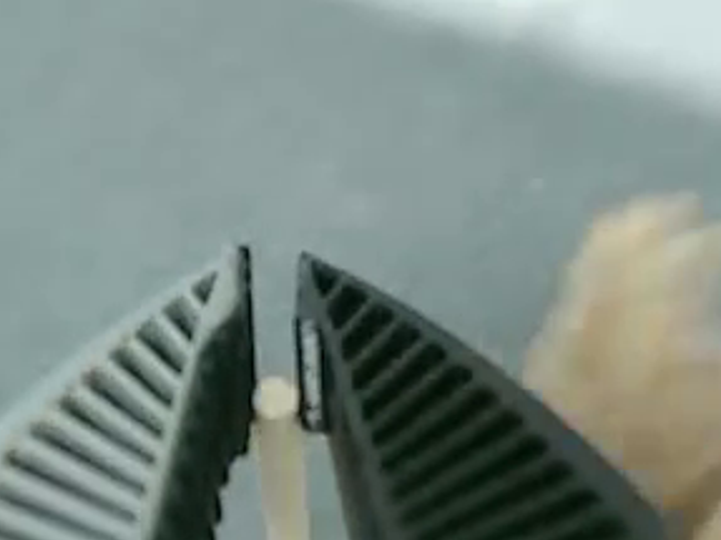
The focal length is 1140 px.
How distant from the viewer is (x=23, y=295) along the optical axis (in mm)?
396

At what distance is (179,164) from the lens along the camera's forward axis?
1.397 ft

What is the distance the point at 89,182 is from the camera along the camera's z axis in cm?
41.7

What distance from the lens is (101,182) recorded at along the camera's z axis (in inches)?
16.44

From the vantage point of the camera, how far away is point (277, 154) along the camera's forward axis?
0.435m

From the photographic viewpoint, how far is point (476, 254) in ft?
1.442

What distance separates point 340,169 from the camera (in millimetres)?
439

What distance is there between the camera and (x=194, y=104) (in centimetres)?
43.4
